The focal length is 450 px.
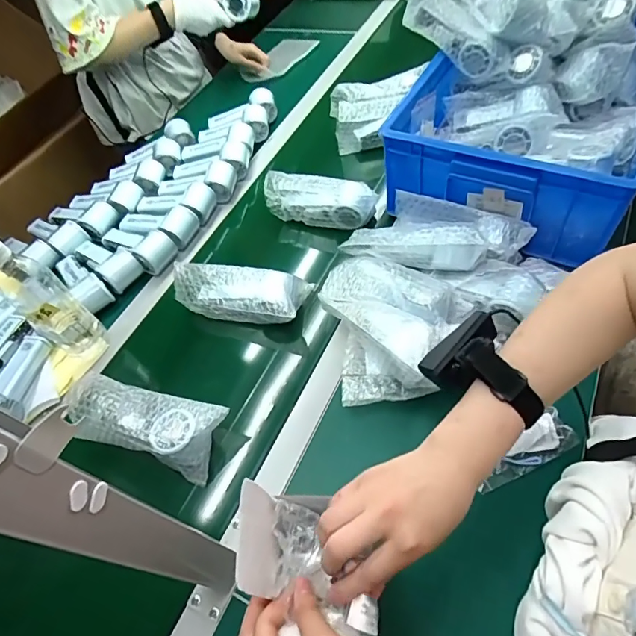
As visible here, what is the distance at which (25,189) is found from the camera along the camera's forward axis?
1.077 metres

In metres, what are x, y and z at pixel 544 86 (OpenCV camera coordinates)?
(0.347, -0.355, 0.690)

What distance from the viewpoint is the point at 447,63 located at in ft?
2.342

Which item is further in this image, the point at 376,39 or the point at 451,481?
the point at 376,39

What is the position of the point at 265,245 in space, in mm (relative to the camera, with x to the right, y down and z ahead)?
(-180, -249, 1540)

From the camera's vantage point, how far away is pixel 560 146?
665 millimetres

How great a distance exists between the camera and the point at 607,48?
65.6 centimetres

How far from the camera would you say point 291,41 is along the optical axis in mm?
1179

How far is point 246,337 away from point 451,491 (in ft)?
1.574

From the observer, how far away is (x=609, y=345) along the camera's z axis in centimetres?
34.3

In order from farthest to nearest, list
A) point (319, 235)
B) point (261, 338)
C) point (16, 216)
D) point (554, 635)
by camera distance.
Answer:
1. point (16, 216)
2. point (319, 235)
3. point (261, 338)
4. point (554, 635)

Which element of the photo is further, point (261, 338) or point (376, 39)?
point (376, 39)

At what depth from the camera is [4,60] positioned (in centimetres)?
125.9

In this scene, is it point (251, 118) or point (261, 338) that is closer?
point (261, 338)

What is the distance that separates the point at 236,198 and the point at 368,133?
28.4 cm

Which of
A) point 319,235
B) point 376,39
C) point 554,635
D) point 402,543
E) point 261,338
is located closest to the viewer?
point 402,543

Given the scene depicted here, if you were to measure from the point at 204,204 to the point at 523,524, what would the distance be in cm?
68.3

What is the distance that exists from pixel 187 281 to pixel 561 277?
0.546 metres

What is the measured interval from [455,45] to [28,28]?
113.1 cm

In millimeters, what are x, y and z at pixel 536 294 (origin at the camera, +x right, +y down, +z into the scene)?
(267, -29, 550)

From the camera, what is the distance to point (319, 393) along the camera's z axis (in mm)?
792

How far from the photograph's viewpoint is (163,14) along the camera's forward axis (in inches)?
33.38

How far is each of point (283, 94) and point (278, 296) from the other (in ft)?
2.480
